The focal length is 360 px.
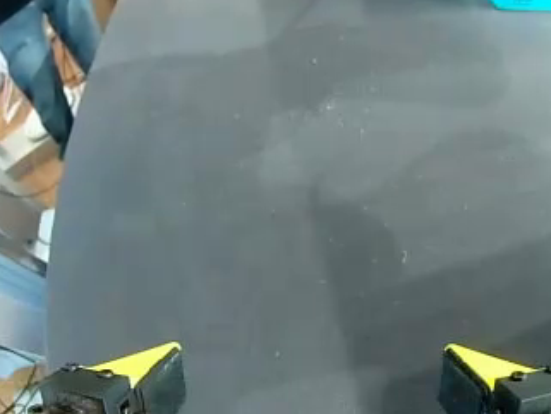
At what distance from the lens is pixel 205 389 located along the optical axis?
25.7 centimetres

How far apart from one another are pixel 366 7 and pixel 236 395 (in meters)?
0.496

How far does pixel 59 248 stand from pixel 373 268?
1.087ft

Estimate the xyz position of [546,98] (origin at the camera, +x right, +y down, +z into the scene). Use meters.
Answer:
(0.311, -0.132, 0.320)

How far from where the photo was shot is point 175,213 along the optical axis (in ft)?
1.114

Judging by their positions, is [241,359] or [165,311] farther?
[165,311]

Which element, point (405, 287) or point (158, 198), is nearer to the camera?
point (405, 287)

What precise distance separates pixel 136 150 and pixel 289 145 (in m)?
0.180

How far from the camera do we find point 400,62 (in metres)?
0.380

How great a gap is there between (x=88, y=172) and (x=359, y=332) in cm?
35.0

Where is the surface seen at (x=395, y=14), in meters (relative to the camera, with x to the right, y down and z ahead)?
(0.159, -0.269, 0.429)

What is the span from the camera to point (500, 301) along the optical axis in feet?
0.788

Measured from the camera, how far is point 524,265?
0.814 feet

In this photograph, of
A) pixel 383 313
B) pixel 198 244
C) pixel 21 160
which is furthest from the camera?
pixel 21 160

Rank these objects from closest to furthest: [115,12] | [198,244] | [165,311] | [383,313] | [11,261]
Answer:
[383,313] < [165,311] < [198,244] < [11,261] < [115,12]

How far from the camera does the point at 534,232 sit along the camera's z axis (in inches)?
10.16

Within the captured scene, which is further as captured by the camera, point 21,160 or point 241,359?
point 21,160

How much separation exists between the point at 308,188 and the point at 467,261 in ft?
0.504

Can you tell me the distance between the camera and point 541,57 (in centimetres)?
35.2

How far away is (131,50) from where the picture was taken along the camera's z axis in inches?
19.96

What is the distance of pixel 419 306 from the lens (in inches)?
10.01

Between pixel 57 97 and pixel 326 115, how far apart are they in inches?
47.43

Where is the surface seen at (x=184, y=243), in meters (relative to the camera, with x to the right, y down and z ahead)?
(-0.084, 0.032, 0.322)
